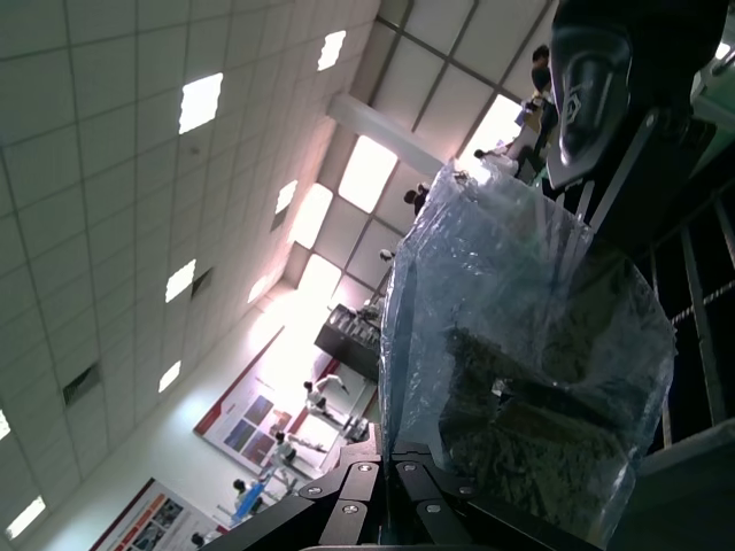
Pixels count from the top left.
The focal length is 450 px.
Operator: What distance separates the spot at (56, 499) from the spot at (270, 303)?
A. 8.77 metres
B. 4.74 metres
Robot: B
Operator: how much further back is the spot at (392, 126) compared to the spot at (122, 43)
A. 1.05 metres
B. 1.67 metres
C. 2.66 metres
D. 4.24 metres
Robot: D
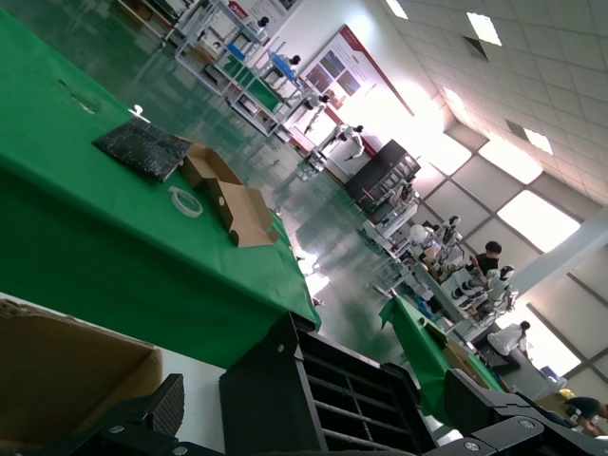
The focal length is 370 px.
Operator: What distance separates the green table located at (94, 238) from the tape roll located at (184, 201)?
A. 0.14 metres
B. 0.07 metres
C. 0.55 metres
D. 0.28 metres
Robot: D
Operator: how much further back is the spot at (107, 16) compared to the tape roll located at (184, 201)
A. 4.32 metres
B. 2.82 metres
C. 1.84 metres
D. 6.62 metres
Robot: A
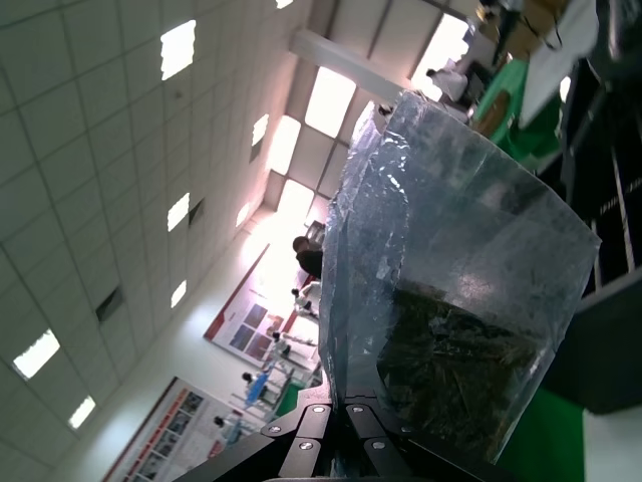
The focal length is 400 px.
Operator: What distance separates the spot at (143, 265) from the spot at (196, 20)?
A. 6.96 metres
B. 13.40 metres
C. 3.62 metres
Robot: C
